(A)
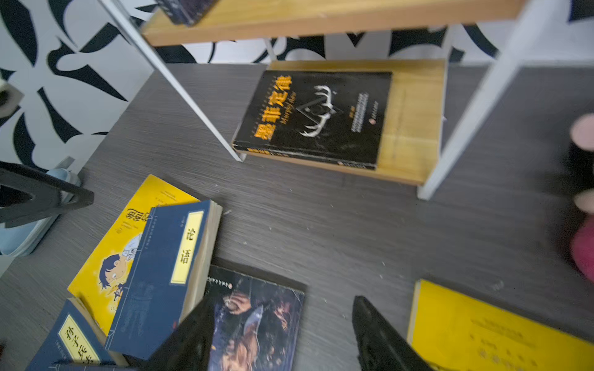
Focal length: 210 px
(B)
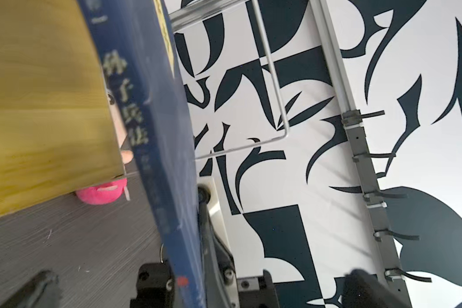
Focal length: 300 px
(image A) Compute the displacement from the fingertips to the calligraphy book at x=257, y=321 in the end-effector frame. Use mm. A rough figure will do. 29 millimeters left, then 153 millimeters down, then 91 millimeters forward
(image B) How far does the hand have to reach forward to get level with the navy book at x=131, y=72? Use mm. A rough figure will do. around 12 millimeters
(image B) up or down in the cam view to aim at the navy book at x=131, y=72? up
